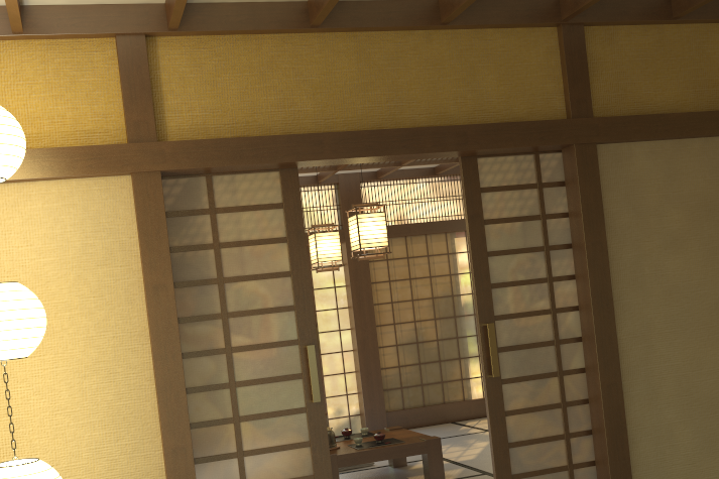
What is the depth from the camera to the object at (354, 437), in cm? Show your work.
Edges: (335, 438), (373, 437)
Actual size across the line of sight: about 33.1 cm
Apparent size = sqrt((373 - 335)^2 + (438 - 437)^2) = 38 px
Focal length: about 890 px
Distance = focal length * actual size / apparent size = 890 * 33.1 / 38 = 775.2 cm
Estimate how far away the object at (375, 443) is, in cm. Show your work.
Edges: (348, 445), (403, 441)
Actual size across the line of sight: about 44.6 cm
Apparent size = sqrt((403 - 348)^2 + (445 - 441)^2) = 55 px
Distance = focal length * actual size / apparent size = 890 * 44.6 / 55 = 721.7 cm
